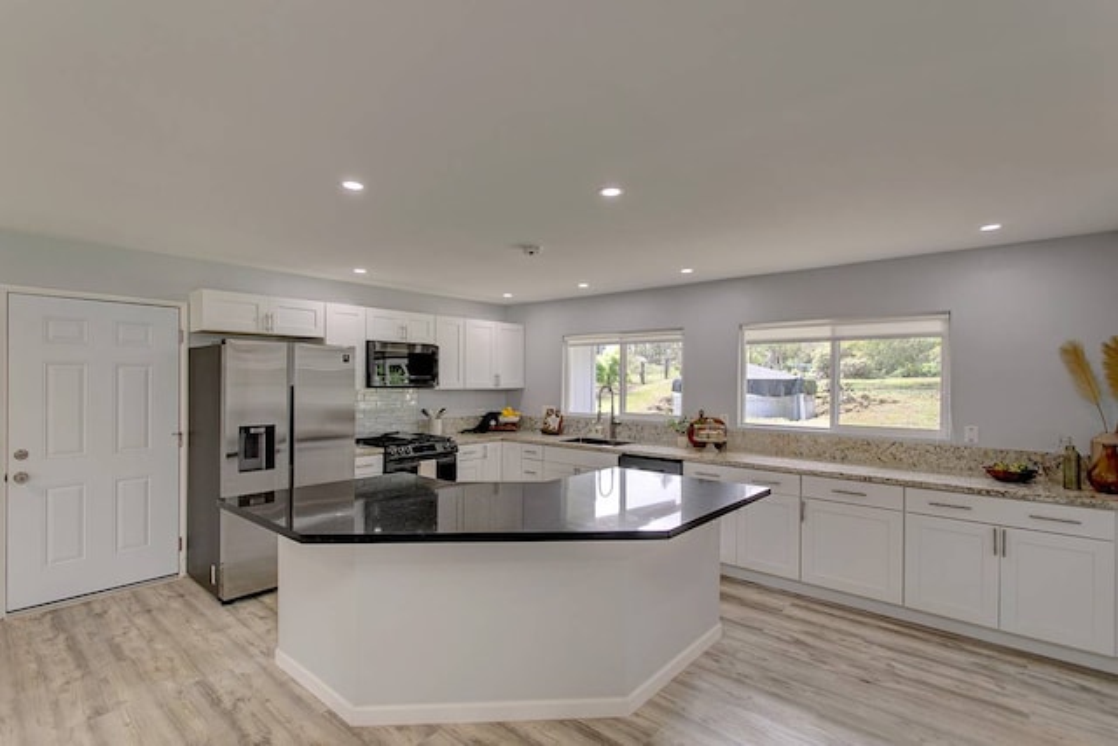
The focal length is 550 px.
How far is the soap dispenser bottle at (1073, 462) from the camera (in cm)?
309.6
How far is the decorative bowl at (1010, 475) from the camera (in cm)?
324.6
